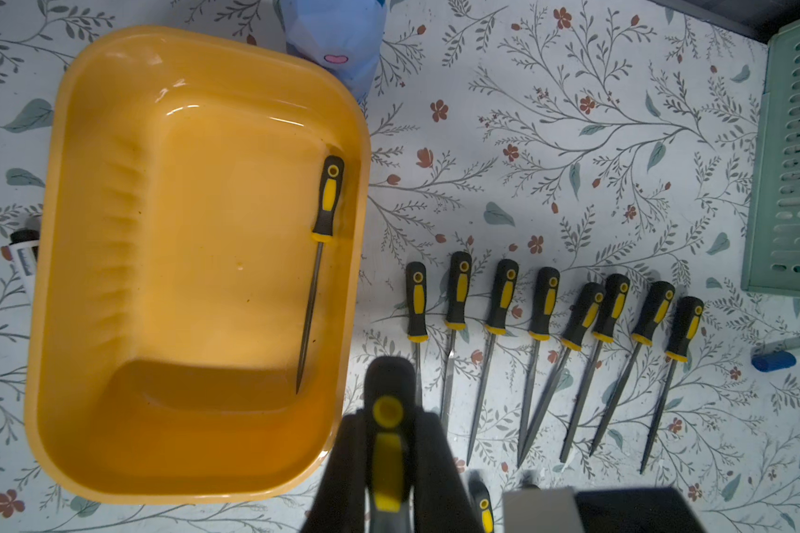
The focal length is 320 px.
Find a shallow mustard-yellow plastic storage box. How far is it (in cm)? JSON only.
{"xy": [199, 127], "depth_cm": 23.0}
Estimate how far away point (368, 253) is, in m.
0.259
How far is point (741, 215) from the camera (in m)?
0.333
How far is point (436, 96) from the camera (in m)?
0.266
